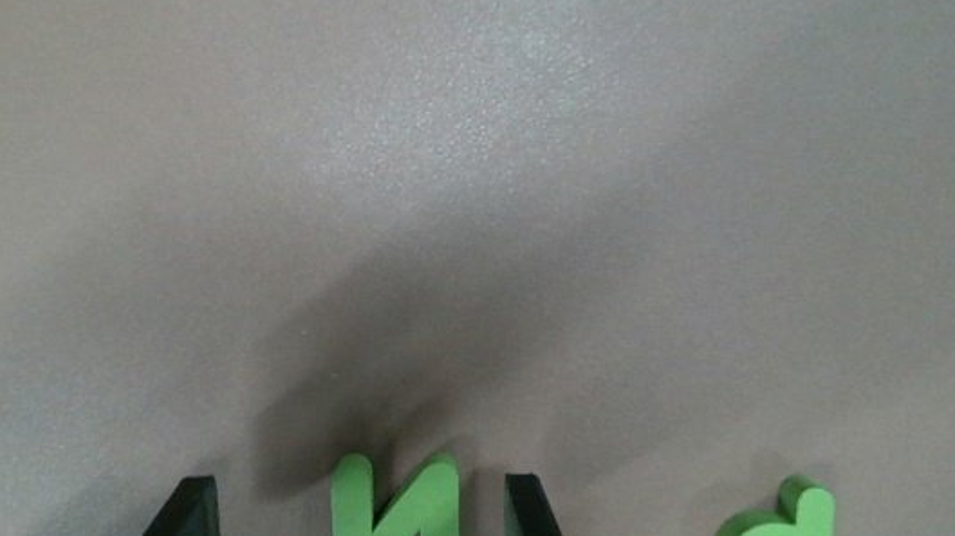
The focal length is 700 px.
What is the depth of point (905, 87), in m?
0.162
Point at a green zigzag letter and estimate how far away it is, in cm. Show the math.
Location: (425, 509)
Edges: (333, 524), (459, 524)
Apparent size = 459 − 333 = 126 px
Physical size ≈ 2.9 cm
Distance from the camera = focal length × physical size / apparent size = 700 × 2.9 / 126 = 16.1 cm
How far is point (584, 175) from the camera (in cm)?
16.3
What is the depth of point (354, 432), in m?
0.166
